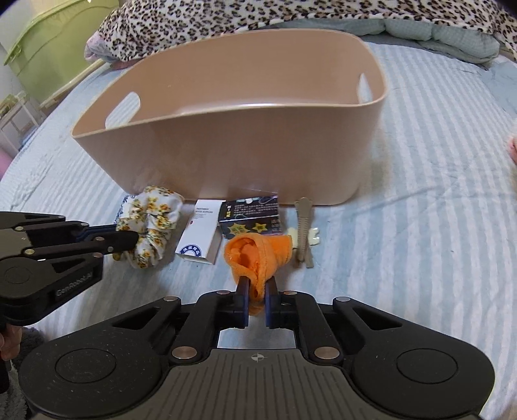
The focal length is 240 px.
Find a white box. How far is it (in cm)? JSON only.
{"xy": [201, 230], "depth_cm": 20.6}
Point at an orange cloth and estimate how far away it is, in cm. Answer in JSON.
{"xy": [255, 258], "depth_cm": 13.8}
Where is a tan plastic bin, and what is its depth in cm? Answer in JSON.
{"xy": [226, 139], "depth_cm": 15.0}
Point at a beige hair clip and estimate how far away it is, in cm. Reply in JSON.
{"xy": [303, 232], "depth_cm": 19.3}
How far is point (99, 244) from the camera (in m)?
0.145
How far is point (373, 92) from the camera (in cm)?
15.6
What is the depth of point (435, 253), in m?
0.165
